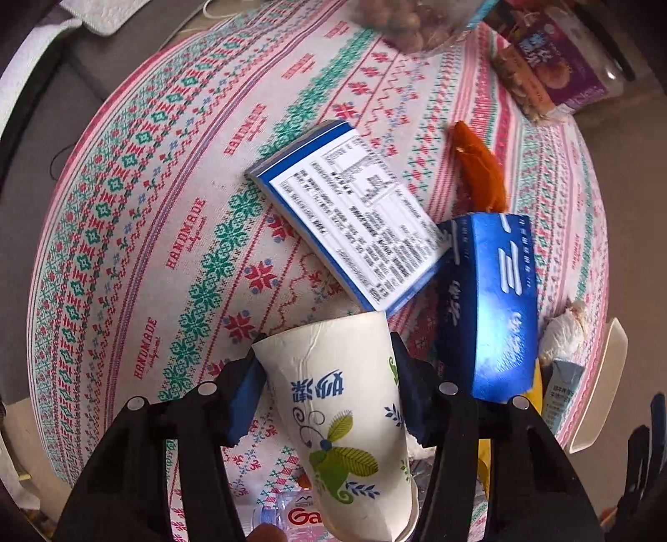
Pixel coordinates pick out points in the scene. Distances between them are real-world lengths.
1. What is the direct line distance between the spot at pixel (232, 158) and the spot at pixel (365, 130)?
82 mm
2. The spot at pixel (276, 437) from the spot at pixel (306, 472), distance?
48 mm
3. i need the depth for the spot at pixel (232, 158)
128 mm
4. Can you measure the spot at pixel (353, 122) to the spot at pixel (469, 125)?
100 mm
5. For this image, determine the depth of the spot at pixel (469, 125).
156 mm
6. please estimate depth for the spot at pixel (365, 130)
140 mm
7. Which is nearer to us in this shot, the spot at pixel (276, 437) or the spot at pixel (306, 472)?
The spot at pixel (306, 472)
